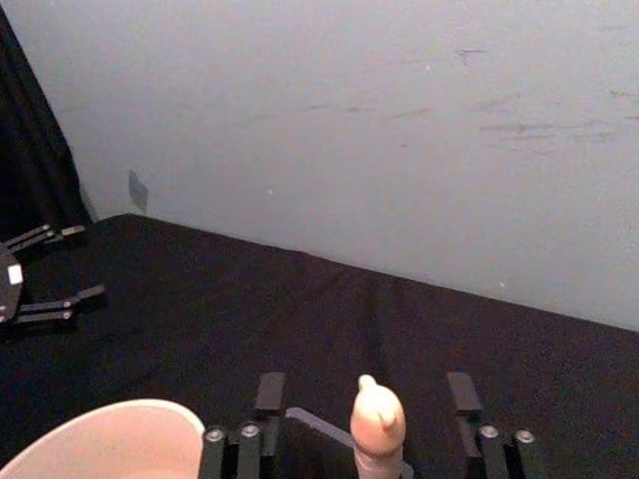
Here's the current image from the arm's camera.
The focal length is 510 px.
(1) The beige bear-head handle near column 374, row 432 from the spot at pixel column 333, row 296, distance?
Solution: 14.6in
